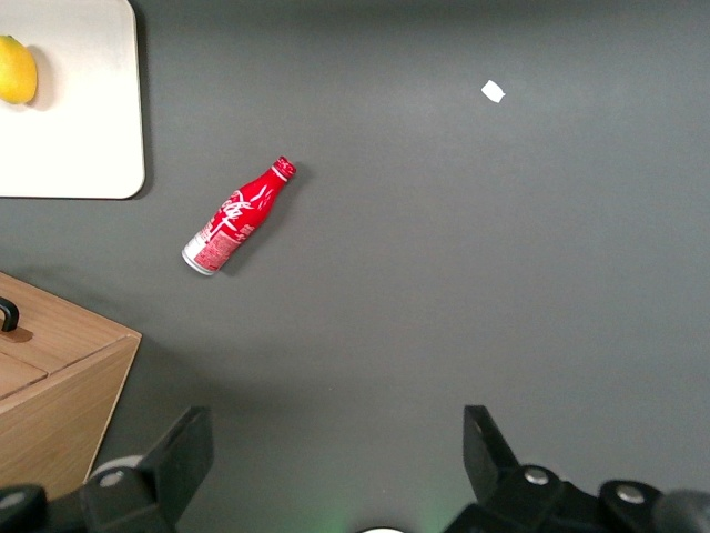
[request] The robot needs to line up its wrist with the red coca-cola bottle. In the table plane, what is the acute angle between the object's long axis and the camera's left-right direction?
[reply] around 45°
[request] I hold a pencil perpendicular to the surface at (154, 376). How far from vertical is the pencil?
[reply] around 0°
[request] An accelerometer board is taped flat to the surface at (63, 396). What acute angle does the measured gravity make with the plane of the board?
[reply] around 5°
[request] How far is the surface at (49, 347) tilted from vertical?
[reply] around 6°
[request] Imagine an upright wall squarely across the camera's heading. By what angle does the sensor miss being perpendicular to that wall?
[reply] around 9°
